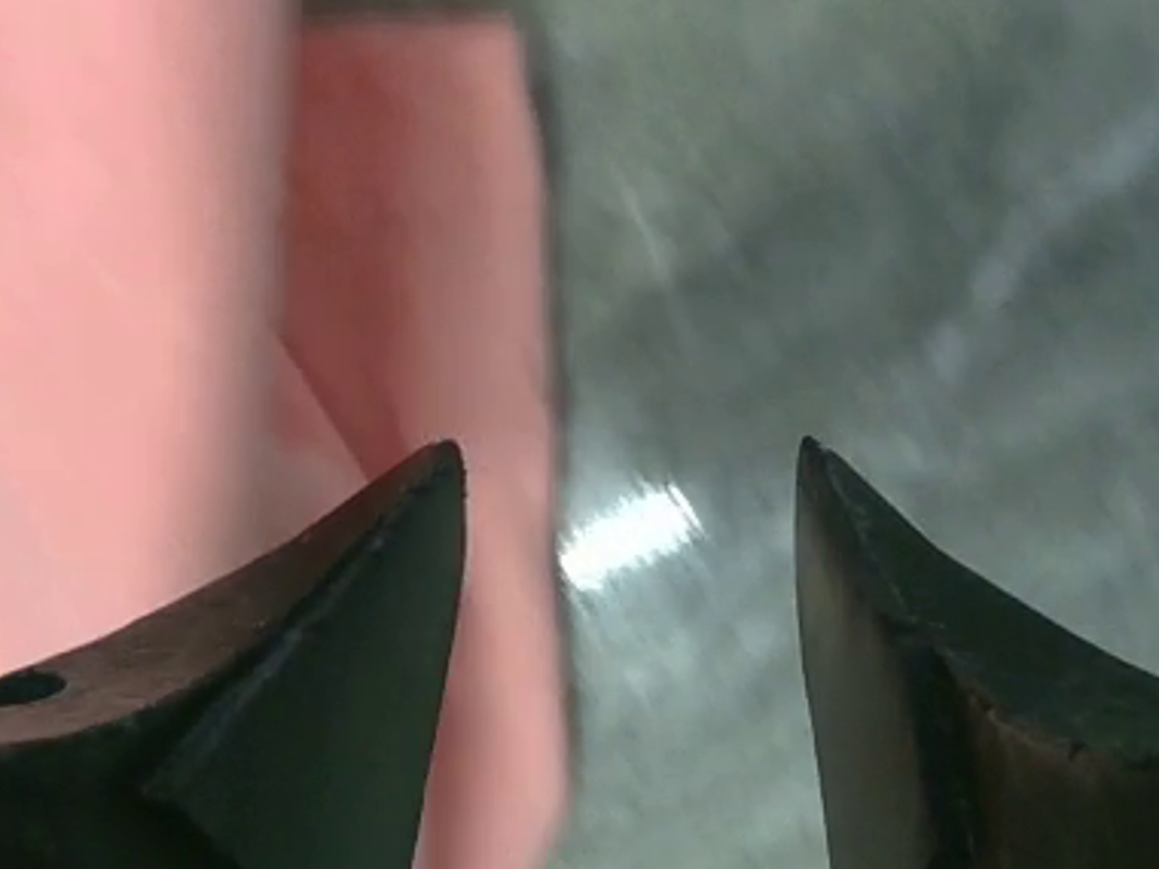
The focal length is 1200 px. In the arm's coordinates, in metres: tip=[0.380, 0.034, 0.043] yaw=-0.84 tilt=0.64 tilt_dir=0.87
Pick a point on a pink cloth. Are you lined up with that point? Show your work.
Pink cloth: at (22, 343)
Going straight down, the gripper lands at: (655, 402)
Error right in the picture: about -0.091 m
Error up in the picture: about 0.011 m
Picture right, in the arm's axes = (cos(yaw), sin(yaw)) = (cos(-0.84), sin(-0.84)) = (0.667, -0.745)
Picture up, in the arm's axes = (-sin(yaw), cos(yaw)) = (0.745, 0.667)
Move = error right * picture right + error up * picture up = -0.091 * (0.667, -0.745) + 0.011 * (0.745, 0.667) = (-0.053, 0.075) m
New position = tip + move = (0.380, 0.034) + (-0.053, 0.075) = (0.327, 0.109) m
Distance to move = sqrt((-0.053)^2 + 0.075^2) = 0.092 m
Lined up (within 0.02 m)? 0.092 >= 0.02, so no
